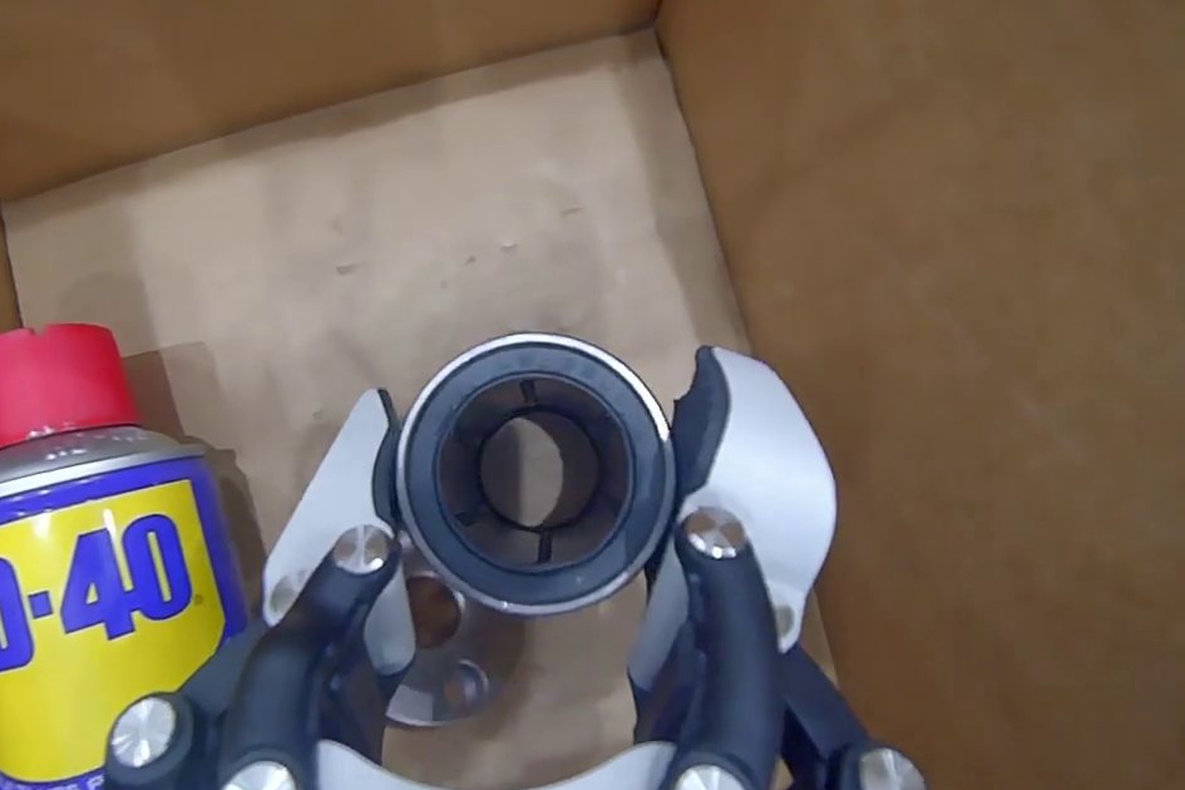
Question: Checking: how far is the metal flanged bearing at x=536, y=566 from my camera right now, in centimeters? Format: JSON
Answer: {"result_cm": 11}

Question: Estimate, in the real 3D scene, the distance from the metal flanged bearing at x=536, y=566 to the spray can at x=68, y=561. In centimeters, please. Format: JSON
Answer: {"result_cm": 10}

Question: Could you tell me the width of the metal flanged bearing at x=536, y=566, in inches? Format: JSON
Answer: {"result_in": 2}

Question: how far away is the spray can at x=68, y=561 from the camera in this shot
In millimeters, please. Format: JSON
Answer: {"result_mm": 122}

